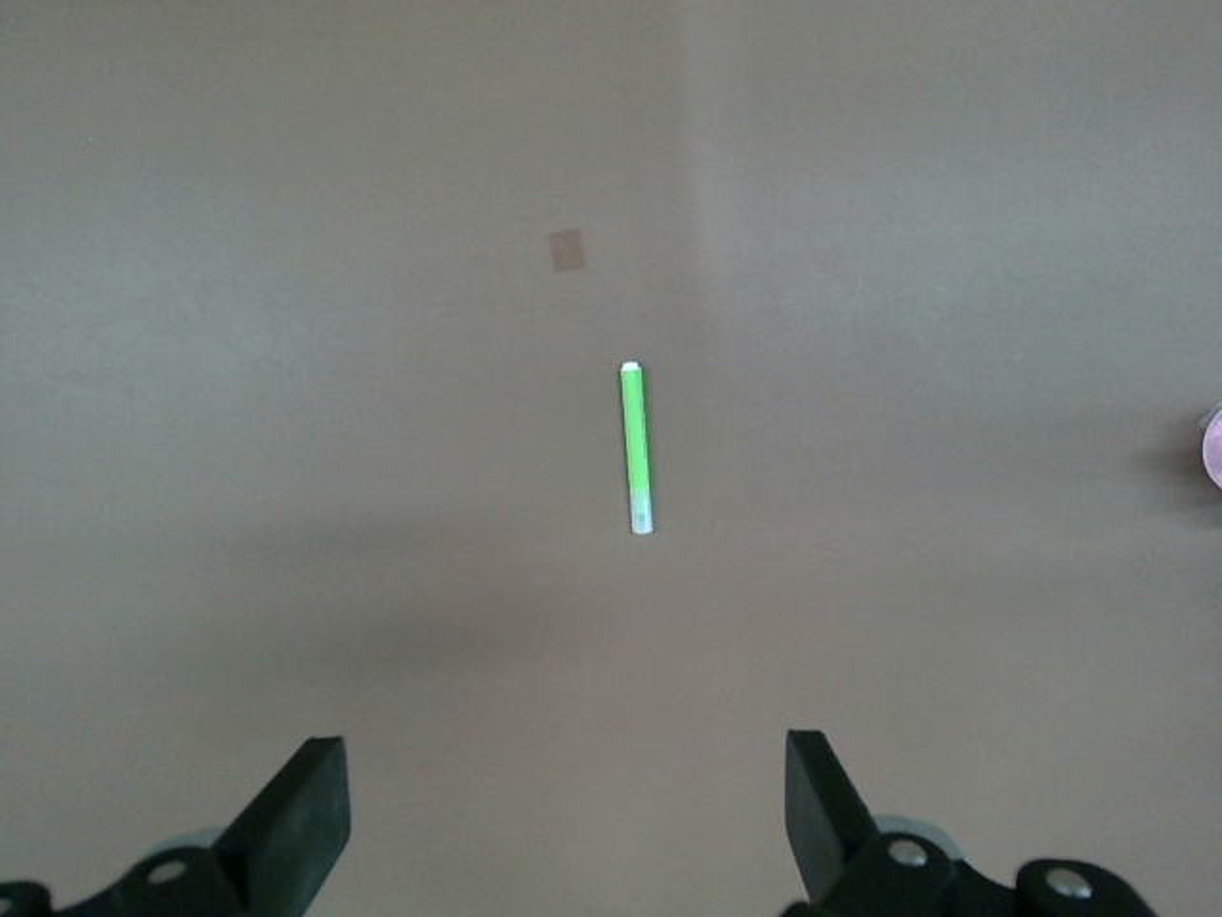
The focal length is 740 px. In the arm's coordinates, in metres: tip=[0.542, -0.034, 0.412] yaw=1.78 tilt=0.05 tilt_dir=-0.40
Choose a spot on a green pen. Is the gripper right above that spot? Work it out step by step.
Green pen: pixel (634, 449)
Where the gripper would land: (620, 476)
Gap right in the image ≈ 0.012 m
Gap up in the image ≈ 0.021 m
Image right, in the arm's axes = (cos(yaw), sin(yaw)) = (cos(1.78), sin(1.78)) = (-0.208, 0.978)
Image up, in the arm's axes = (-sin(yaw), cos(yaw)) = (-0.978, -0.208)
Move = gap right × image right + gap up × image up = 0.012 × (-0.208, 0.978) + 0.021 × (-0.978, -0.208) = (-0.023, 0.007) m
Target = tip + move = (0.542, -0.034) + (-0.023, 0.007) = (0.519, -0.027) m
Length of the move = √((-0.023)² + 0.007²) = 0.024 m
Lined up (within 0.02 m)? 0.024 ≥ 0.02, so no
